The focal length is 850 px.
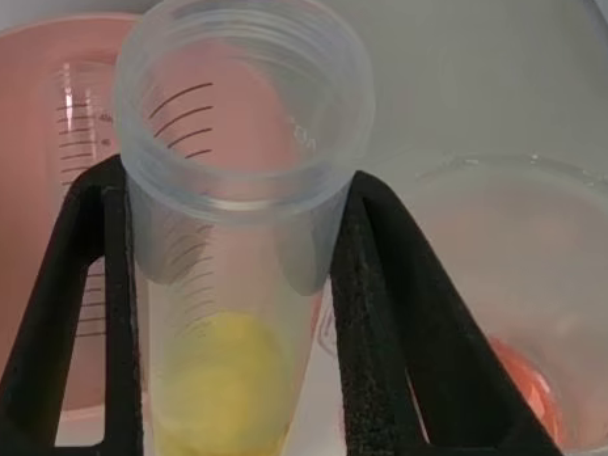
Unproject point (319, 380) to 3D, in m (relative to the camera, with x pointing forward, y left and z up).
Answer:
(0.306, -0.004, -0.054)

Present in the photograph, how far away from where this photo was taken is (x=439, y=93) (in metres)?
0.372

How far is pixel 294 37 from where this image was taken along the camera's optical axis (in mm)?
117

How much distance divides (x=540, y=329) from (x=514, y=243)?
0.052 m

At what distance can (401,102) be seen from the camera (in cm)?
36.9

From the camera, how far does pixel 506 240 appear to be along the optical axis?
0.255 meters

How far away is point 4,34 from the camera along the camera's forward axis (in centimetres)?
28.7

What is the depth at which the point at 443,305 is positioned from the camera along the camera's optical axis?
0.100 m

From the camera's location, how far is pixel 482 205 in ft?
0.785

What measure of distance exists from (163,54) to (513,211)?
0.488ft

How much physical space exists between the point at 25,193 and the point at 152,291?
21.5 centimetres

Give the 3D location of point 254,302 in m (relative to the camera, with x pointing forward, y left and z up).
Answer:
(0.121, 0.007, -0.011)

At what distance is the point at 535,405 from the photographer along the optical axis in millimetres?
295

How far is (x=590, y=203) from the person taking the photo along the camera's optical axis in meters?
0.227

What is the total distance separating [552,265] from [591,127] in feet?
0.408

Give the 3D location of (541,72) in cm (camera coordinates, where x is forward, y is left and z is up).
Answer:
(37.8, -9.8, 6.6)

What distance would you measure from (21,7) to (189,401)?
11.11 inches
